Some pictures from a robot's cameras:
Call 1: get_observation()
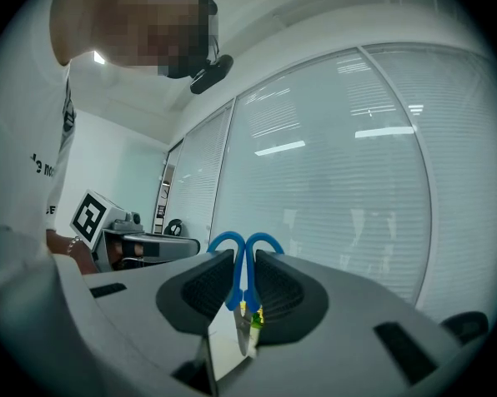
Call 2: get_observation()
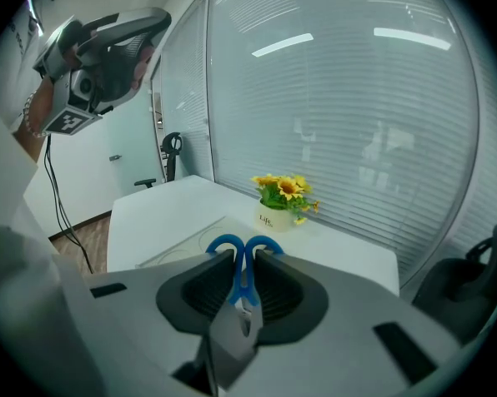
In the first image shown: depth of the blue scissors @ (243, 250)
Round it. 11 centimeters
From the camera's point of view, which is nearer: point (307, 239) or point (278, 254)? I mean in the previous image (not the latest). point (278, 254)
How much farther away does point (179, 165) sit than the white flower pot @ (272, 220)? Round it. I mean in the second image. 77 centimeters
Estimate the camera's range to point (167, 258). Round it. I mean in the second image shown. 21 centimeters
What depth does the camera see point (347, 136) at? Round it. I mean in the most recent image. 27 centimeters
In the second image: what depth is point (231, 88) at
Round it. 44 centimeters
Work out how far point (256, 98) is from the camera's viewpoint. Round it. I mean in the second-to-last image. 77 centimeters
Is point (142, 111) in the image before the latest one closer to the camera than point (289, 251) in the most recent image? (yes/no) no
